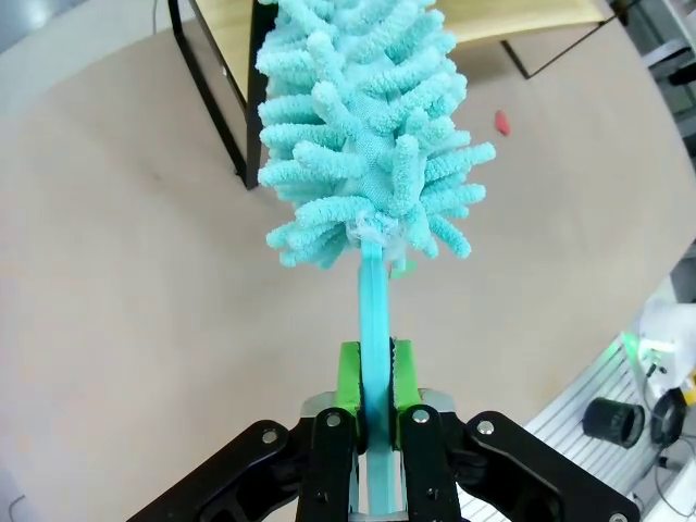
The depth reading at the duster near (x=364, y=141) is eleven centimetres.
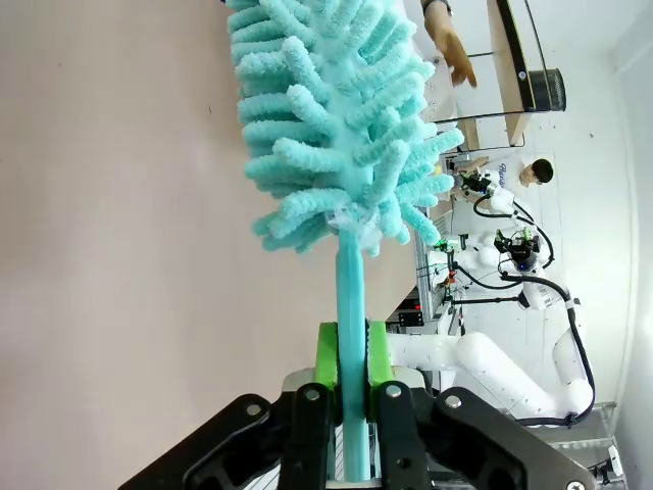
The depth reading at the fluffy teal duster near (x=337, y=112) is eleven centimetres.
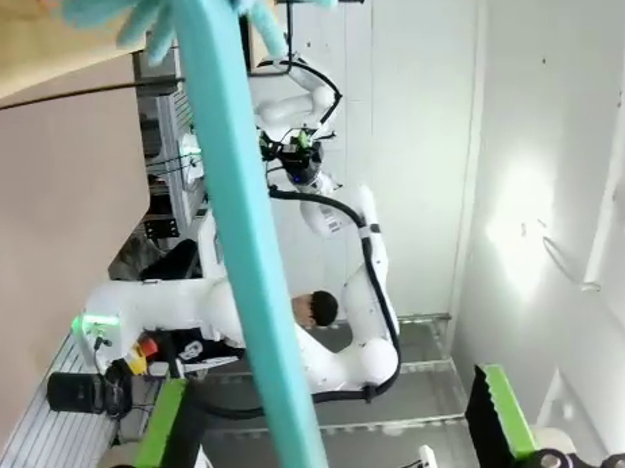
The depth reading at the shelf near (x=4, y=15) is twenty-seven centimetres.
